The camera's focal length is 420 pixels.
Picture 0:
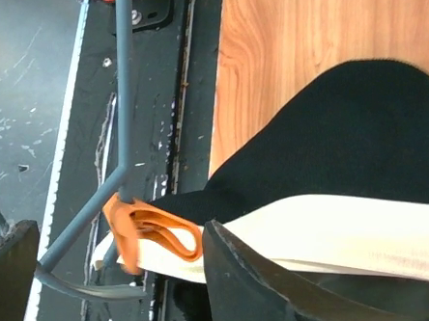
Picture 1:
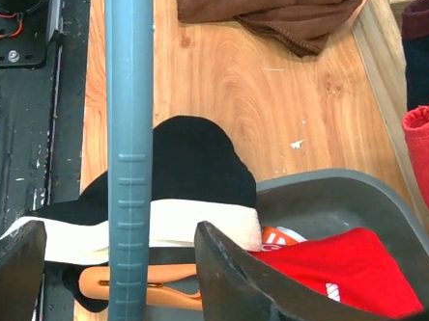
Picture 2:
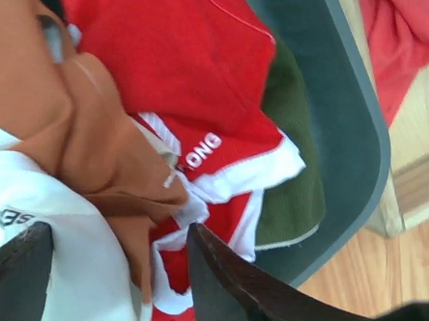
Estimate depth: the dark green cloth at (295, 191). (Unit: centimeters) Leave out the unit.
27.7
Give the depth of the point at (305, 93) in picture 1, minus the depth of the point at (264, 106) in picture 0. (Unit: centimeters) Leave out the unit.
14.3
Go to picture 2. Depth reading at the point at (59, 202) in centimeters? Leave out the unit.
14.9
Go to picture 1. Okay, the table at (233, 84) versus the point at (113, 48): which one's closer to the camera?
point at (113, 48)
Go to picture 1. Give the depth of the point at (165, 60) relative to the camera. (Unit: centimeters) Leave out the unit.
48.4
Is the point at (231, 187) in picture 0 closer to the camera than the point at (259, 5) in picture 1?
yep
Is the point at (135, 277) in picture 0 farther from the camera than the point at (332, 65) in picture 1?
nope
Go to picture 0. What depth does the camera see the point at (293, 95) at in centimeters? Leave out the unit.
33.5
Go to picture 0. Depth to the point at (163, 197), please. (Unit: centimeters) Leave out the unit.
31.5
